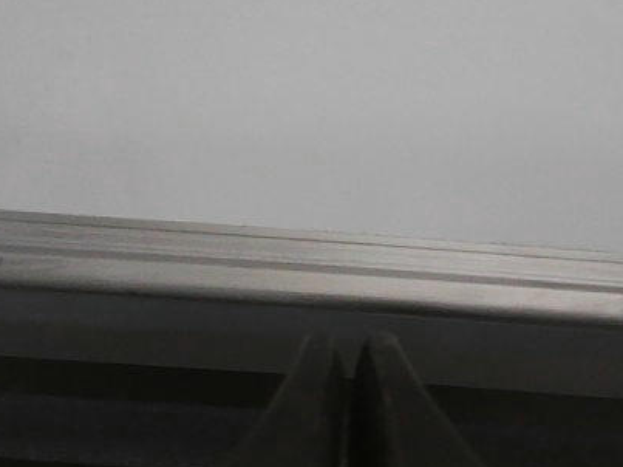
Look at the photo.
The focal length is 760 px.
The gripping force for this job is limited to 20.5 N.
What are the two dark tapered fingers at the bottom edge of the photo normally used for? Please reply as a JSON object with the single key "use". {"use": "grasping and holding objects"}
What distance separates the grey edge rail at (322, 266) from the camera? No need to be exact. 8 in
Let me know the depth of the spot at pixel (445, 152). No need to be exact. 8 in
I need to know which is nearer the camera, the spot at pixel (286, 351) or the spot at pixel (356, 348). The spot at pixel (356, 348)
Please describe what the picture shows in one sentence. The picture shows a dim close view of a smooth, light grey surface bordered by a grooved, metallic-looking strip, with darker bands beneath it and two out-of-focus gripper fingers at the bottom.
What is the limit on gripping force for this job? The gripping force is limited to 20.5 N.
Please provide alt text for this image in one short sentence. A plain pale grey surface with a ridged metallic edge above a dark area, with blurred gripper fingers in front.
